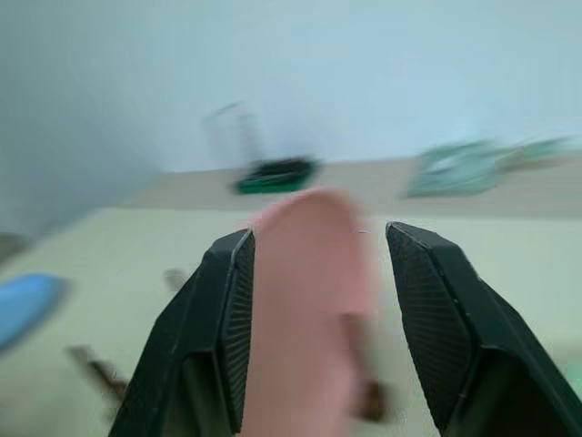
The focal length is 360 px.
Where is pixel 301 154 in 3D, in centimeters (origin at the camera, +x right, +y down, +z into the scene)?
(3.2, -13.3, 75.6)

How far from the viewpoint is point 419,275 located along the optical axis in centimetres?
7.7

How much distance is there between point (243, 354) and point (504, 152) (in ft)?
1.771

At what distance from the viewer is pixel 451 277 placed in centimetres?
6.7

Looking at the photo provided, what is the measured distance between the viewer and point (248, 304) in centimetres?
7.9

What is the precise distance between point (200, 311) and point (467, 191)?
0.494 meters

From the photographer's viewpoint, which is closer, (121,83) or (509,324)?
(509,324)

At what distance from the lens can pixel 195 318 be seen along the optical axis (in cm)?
6.3

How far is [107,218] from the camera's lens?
0.832 m

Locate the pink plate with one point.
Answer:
(305, 301)

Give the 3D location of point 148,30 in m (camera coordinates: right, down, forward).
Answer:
(-0.293, -0.399, 0.760)

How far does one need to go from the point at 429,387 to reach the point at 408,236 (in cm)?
3.3

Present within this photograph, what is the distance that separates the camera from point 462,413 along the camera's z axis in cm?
6.4

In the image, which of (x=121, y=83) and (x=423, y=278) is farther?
(x=121, y=83)

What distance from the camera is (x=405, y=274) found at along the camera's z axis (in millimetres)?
88

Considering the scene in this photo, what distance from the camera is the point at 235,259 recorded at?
0.075 m

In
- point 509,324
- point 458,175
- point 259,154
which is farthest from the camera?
point 259,154

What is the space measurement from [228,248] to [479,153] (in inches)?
21.25
